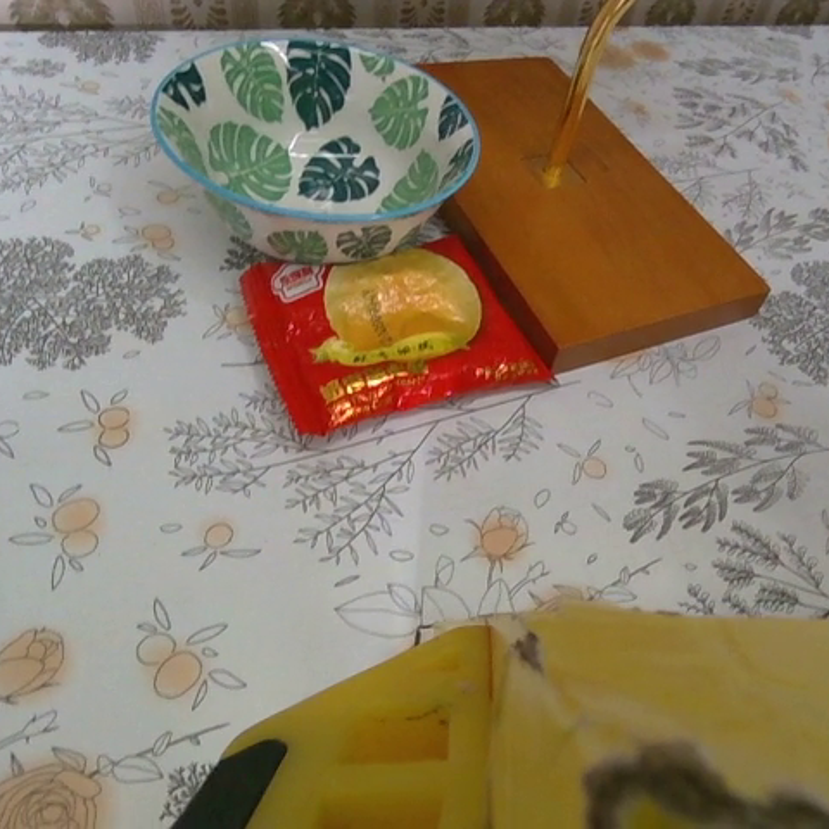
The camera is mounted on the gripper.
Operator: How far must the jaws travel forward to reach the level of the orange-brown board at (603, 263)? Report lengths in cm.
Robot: 22.8 centimeters along the approach axis.
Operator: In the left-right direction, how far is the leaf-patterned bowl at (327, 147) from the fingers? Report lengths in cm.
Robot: It comes to 7.7 centimeters to the left.
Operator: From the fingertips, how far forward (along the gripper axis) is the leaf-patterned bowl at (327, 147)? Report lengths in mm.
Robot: 264 millimeters or so.
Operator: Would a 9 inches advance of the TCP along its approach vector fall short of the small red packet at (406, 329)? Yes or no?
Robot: No
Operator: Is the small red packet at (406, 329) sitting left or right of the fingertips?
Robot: From what I can see, left.
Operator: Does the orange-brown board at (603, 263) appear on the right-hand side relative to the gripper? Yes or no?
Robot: Yes
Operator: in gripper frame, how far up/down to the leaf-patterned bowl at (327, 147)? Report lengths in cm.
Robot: It's 4.8 centimeters up in the gripper's frame.
